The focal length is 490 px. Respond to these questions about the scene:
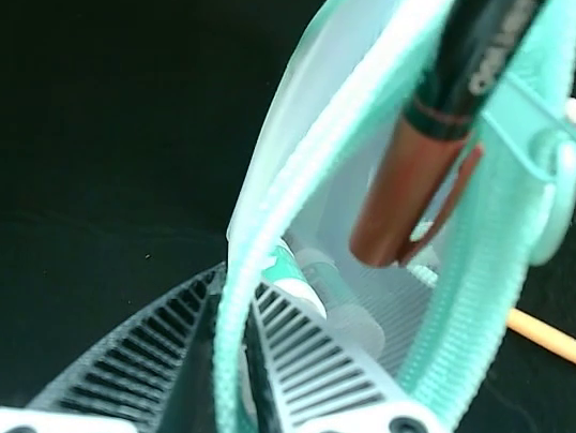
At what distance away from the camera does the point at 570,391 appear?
267 millimetres

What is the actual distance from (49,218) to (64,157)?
0.113 ft

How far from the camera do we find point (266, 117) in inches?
10.43

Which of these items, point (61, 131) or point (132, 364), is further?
point (61, 131)

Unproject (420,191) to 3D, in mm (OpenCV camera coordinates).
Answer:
(30, -6, 112)

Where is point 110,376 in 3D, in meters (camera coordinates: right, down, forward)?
(-0.033, 0.030, 0.089)

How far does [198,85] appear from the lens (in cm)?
26.4

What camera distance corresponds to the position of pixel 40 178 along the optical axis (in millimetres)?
261

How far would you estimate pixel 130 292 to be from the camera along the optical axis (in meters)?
0.261

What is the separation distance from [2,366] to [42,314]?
0.034 m

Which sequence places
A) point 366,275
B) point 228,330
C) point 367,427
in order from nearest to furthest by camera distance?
point 367,427
point 228,330
point 366,275

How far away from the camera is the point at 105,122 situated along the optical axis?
262 mm

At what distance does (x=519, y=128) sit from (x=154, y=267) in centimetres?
20.5

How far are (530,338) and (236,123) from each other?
0.192 metres

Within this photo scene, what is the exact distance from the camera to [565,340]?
26.2 centimetres

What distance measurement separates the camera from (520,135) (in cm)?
10.2

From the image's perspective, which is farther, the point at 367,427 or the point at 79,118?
the point at 79,118
